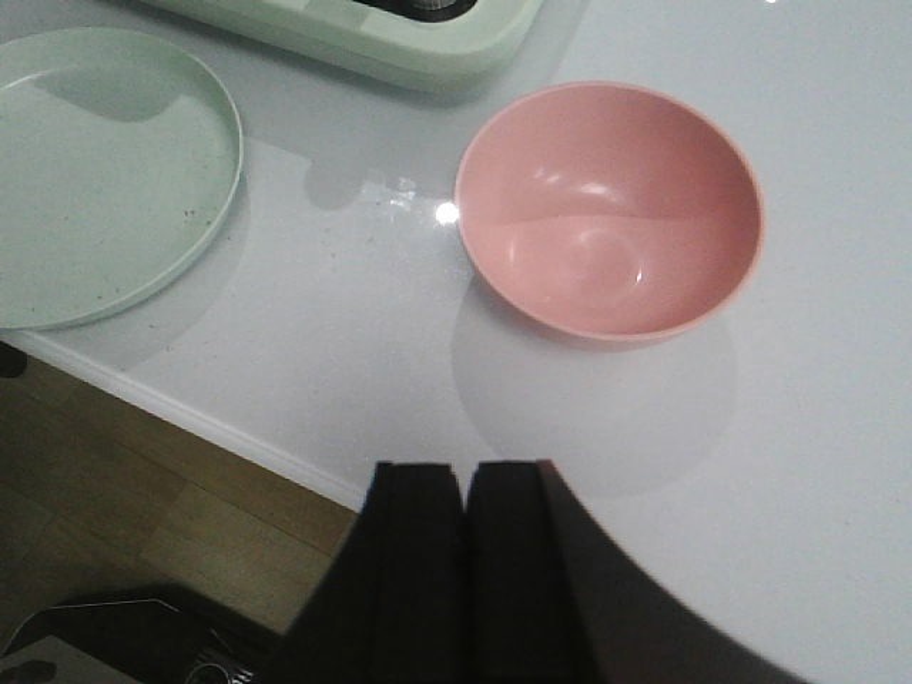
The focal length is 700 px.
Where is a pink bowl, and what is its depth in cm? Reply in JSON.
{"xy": [613, 214], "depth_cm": 36.0}
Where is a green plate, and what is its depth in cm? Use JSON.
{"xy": [121, 146], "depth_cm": 38.1}
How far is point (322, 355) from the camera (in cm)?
33.8
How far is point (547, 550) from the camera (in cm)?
9.0
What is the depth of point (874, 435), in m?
0.325
